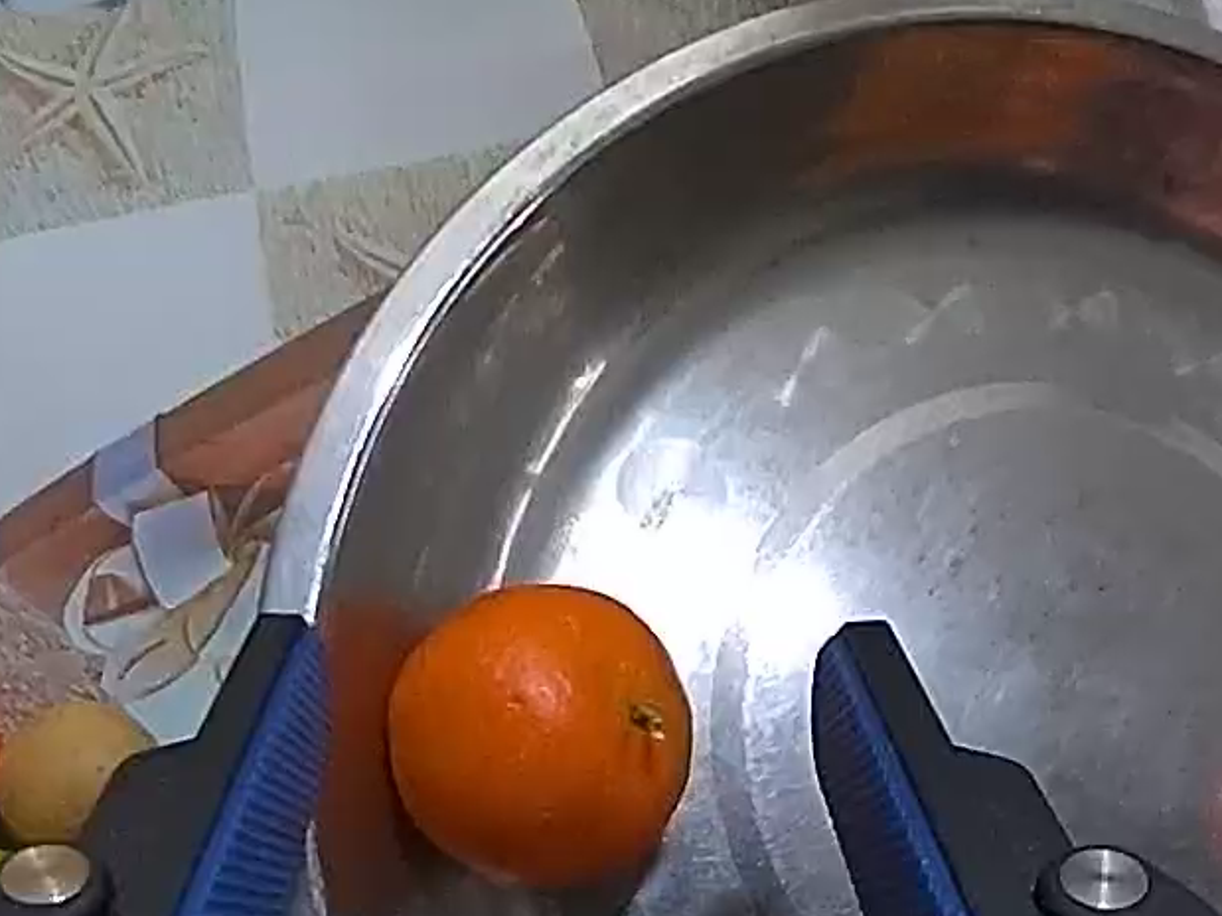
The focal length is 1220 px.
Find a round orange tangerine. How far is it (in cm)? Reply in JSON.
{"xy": [541, 737], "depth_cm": 13.9}
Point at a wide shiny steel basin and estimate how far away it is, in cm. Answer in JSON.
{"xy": [936, 42], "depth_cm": 19.4}
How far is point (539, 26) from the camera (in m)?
0.232
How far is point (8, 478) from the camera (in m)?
0.188
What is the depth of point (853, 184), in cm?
20.3
